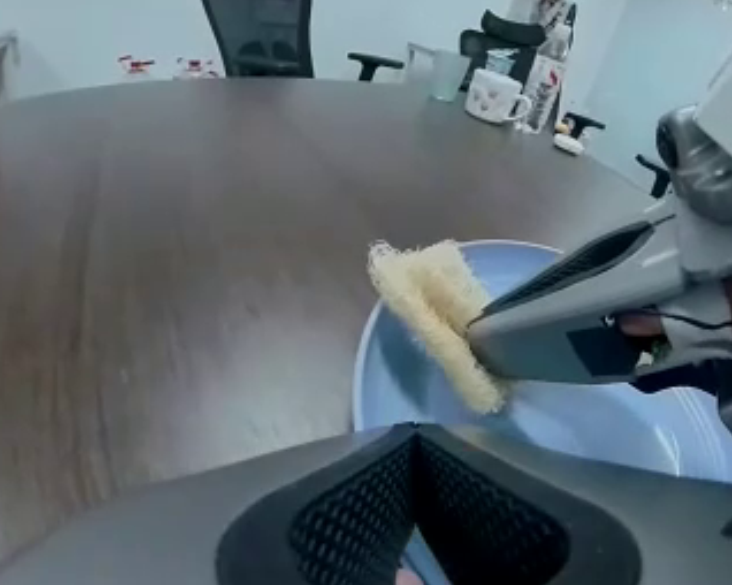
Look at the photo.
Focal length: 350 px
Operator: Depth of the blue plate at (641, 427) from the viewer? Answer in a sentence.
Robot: The range from the camera to the blue plate at (641, 427) is 170 millimeters.
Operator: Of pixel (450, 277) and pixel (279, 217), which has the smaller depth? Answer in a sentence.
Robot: Between pixel (450, 277) and pixel (279, 217), the one closer to the camera is pixel (450, 277).
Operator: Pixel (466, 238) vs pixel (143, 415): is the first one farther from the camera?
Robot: Yes
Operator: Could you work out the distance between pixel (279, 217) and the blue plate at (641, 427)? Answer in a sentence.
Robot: The actual distance between pixel (279, 217) and the blue plate at (641, 427) is close to 292 millimeters.
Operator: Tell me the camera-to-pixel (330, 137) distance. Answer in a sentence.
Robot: Pixel (330, 137) is at a depth of 410 millimeters.
